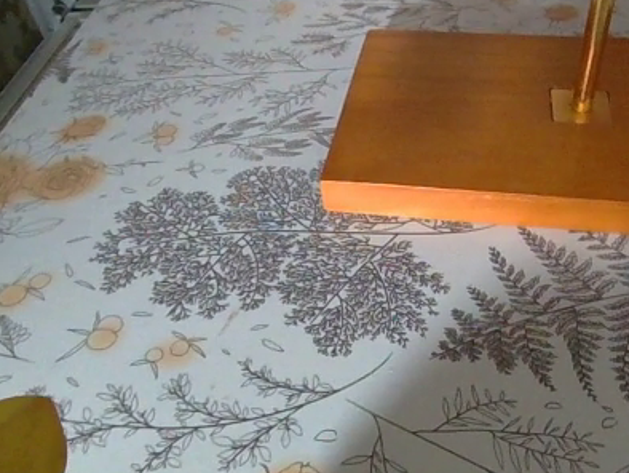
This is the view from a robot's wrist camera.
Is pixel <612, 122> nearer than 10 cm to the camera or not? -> No.
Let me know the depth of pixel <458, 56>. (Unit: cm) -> The camera is 30.0 cm from pixel <458, 56>.
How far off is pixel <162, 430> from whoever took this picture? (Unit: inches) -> The camera is 8.2 in from pixel <162, 430>.
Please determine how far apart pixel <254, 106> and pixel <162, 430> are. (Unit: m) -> roughly 0.175 m
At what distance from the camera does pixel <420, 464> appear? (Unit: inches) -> 7.4 in, roughly.
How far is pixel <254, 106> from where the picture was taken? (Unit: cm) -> It's 32.4 cm away.
